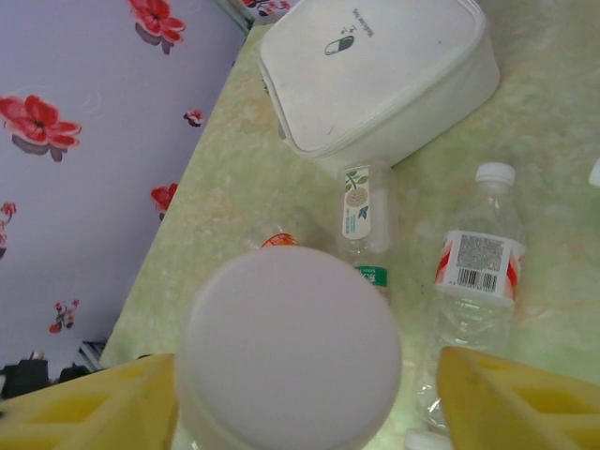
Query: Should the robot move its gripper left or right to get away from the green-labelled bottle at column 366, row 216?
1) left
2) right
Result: 1) left
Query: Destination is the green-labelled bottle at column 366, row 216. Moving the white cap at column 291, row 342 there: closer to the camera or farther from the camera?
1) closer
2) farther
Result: 2) farther
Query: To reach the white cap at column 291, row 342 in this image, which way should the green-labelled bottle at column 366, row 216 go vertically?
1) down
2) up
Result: 1) down
